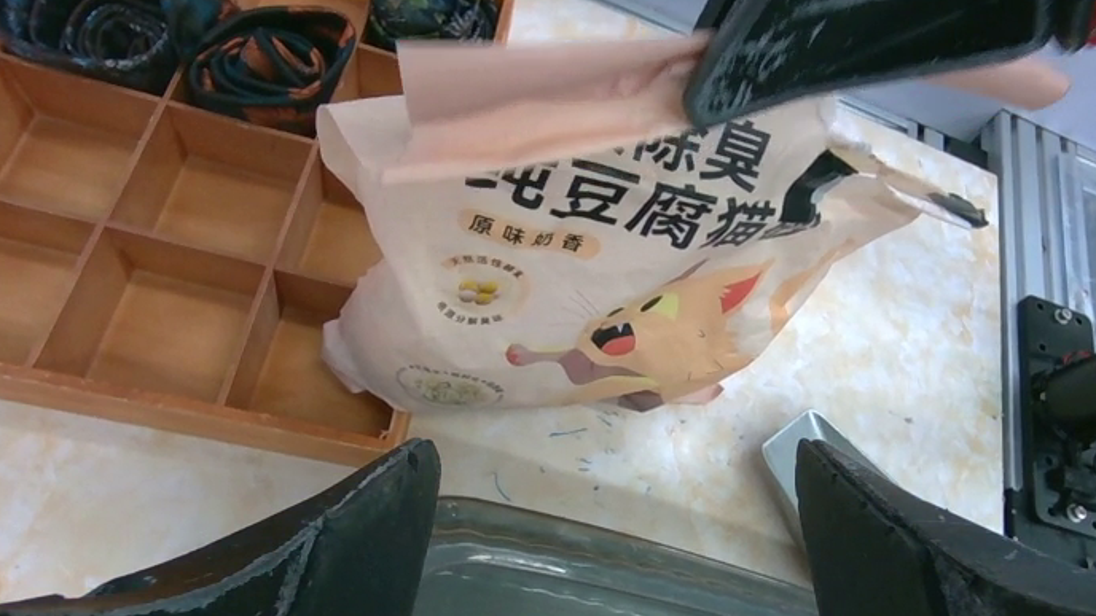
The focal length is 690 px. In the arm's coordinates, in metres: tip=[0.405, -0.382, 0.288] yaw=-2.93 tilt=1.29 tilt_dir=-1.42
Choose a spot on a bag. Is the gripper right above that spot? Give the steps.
Bag: pixel (591, 276)
Spot straight below the gripper: (536, 564)
Offset right in the image ~ 0.005 m
Offset up in the image ~ 0.085 m
Image right, in the arm's axes = (cos(yaw), sin(yaw)) = (cos(-2.93), sin(-2.93)) = (-0.978, -0.210)
Image up, in the arm's axes = (-sin(yaw), cos(yaw)) = (0.210, -0.978)
Move = offset right * image right + offset up * image up = 0.005 * (-0.978, -0.210) + 0.085 * (0.210, -0.978) = (0.013, -0.084) m
Target = tip + move = (0.405, -0.382) + (0.013, -0.084) = (0.418, -0.466) m
Distance to move = sqrt(0.013**2 + (-0.084)**2) = 0.085 m
Lined up (within 0.02 m)? 0.085 >= 0.02, so no
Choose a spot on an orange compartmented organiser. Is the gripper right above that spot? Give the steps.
Orange compartmented organiser: pixel (150, 244)
Spot straight below the gripper: (536, 564)
Offset right in the image ~ -0.210 m
Offset up in the image ~ 0.166 m
Image right, in the arm's axes = (cos(yaw), sin(yaw)) = (cos(-2.93), sin(-2.93)) = (-0.978, -0.210)
Image up, in the arm's axes = (-sin(yaw), cos(yaw)) = (0.210, -0.978)
Move = offset right * image right + offset up * image up = -0.210 * (-0.978, -0.210) + 0.166 * (0.210, -0.978) = (0.240, -0.118) m
Target = tip + move = (0.405, -0.382) + (0.240, -0.118) = (0.645, -0.500) m
Distance to move = sqrt(0.240**2 + (-0.118)**2) = 0.267 m
Lined up (within 0.02 m)? 0.267 >= 0.02, so no
